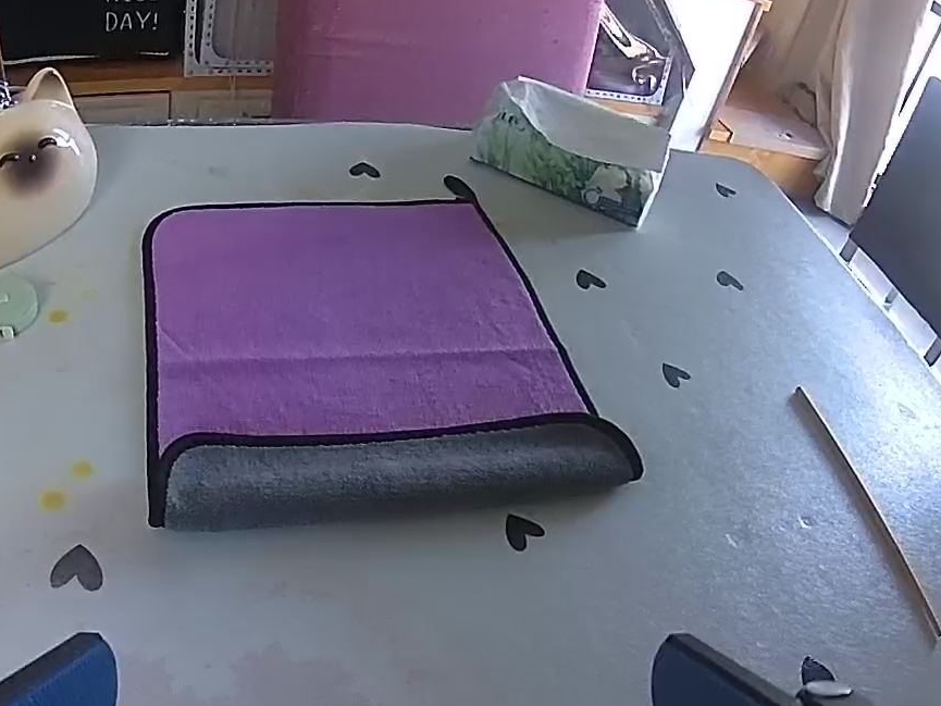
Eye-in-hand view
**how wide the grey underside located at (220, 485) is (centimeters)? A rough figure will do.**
4cm

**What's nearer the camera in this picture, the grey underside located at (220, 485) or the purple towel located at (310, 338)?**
The grey underside

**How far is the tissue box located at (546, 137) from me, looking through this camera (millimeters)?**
676mm

